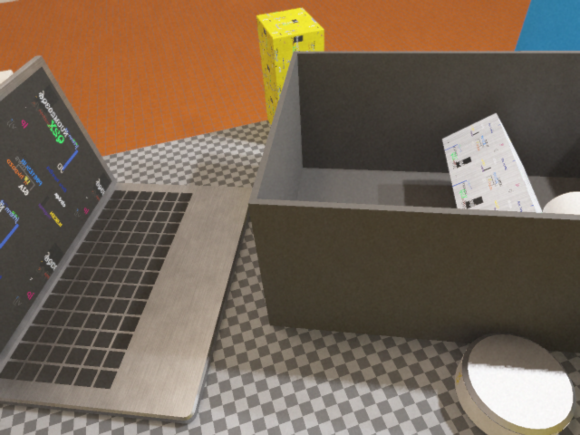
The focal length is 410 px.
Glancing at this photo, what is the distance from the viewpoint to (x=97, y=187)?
1.765 ft

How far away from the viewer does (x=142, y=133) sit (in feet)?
6.85

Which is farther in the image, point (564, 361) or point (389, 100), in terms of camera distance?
point (389, 100)

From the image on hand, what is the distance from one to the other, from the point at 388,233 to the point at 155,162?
0.44m

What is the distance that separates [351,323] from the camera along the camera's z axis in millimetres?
395

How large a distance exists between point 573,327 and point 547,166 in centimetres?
26.2

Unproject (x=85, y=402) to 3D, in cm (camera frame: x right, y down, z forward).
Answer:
(-18.0, 16.3, 36.2)

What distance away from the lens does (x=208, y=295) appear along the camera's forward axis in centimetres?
43.5

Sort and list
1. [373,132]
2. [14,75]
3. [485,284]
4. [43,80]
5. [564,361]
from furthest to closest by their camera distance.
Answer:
[373,132], [43,80], [14,75], [564,361], [485,284]

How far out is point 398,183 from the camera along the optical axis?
21.93 inches

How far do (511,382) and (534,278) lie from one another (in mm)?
88

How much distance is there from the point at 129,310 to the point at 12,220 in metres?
0.14

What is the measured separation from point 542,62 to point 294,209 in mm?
349

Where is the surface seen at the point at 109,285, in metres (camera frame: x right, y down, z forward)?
(-0.198, 0.074, 0.451)

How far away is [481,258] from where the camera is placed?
30.8 centimetres

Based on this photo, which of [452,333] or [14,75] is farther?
[14,75]

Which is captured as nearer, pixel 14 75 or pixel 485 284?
pixel 485 284

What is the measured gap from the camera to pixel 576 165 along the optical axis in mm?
531

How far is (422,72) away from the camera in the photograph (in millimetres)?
472

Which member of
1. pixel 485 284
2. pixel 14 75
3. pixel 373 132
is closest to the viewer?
pixel 485 284

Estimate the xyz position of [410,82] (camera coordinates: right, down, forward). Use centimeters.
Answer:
(14.1, -15.9, 48.2)

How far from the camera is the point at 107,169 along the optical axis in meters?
0.56

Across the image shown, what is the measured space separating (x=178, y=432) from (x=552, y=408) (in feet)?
0.98
